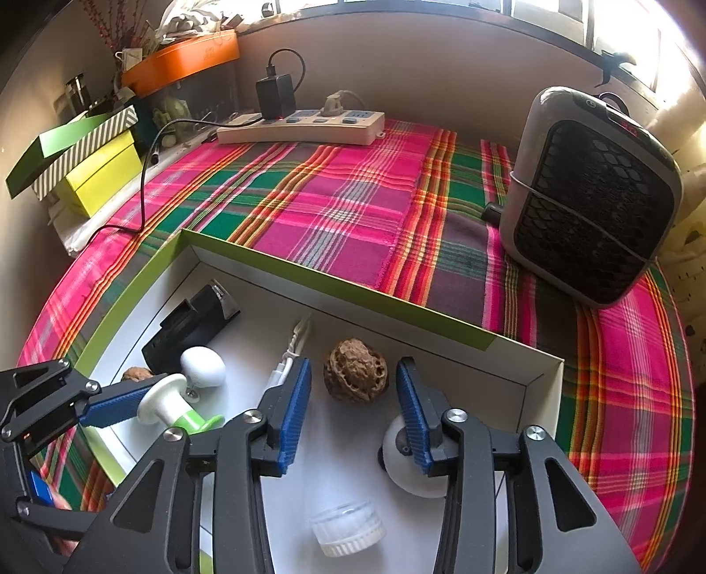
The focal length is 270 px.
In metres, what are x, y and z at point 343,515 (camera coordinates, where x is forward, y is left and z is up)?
(0.075, 0.002, -0.079)

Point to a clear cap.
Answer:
(347,526)

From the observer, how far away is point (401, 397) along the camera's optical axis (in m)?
0.105

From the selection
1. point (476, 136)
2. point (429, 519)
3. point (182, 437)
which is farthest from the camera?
point (476, 136)

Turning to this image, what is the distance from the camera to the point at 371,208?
21.5cm

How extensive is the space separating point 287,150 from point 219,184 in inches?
3.78

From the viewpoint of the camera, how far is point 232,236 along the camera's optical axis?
203 mm

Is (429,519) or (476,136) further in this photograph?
(476,136)

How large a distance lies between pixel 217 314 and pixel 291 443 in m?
0.093

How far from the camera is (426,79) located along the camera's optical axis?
31.5cm

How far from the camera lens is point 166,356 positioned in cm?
12.2

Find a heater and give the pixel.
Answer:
(591, 199)

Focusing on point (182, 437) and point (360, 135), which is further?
point (360, 135)

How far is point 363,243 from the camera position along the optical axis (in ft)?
0.622

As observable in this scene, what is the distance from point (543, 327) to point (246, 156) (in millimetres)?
372

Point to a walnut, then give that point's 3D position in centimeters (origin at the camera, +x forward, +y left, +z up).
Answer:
[355, 375], at (10.6, -0.2, -3.2)

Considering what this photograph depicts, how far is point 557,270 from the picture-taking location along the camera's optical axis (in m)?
0.140

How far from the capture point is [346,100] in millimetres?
317

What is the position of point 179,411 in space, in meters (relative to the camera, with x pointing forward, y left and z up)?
(0.094, 0.075, -0.050)

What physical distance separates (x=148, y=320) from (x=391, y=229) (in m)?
0.192
